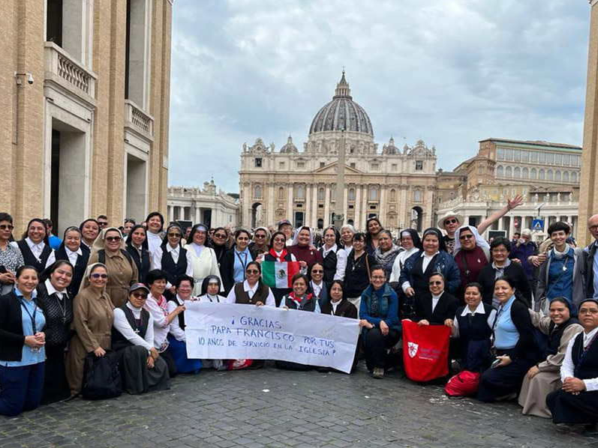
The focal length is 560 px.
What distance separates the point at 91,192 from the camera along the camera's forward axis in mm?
13986

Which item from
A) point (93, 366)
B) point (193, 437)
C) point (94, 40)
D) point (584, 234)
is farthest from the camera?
point (584, 234)

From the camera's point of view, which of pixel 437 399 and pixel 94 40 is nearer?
pixel 437 399

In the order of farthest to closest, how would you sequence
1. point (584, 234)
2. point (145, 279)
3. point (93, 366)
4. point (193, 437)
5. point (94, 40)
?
point (584, 234), point (94, 40), point (145, 279), point (93, 366), point (193, 437)

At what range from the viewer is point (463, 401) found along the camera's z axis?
6.59 meters

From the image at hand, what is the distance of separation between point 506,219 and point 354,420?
7986cm

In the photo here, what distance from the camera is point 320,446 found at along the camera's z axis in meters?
4.99

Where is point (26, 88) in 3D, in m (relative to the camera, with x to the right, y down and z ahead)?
(-5.24, -2.62, 10.50)

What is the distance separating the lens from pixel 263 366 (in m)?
7.99

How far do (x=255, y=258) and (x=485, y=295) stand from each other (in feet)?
12.7

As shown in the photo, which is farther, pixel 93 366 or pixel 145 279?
pixel 145 279

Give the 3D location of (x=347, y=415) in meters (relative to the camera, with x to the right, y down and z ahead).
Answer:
(0.51, 2.02, 5.88)

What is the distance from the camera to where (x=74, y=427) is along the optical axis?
5.22 meters

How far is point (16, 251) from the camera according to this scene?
6.64m

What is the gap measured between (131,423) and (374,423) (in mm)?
2410

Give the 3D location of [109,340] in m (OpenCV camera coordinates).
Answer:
(-2.20, 1.36, 6.39)

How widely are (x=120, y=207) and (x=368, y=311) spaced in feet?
32.2

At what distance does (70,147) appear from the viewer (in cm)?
1360

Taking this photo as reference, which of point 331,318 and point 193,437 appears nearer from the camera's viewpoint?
point 193,437

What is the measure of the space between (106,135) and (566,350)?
40.9 ft

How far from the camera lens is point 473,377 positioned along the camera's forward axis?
667 centimetres

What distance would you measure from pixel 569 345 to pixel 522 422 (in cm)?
93

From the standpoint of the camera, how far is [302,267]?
893 cm
